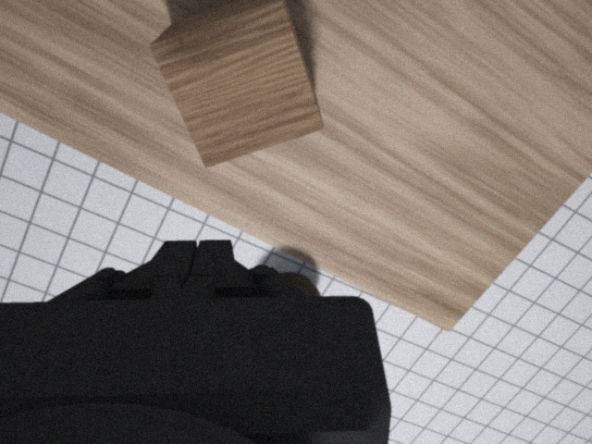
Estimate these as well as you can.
Taking the block at <239, 79> as the reference, the point at <363, 149> is farther away by 7.6 cm.
From the lens, the point at <389, 103> is about 29.3 cm away.
Along the camera's viewing axis, the point at <40, 132> is 29.5 cm out.
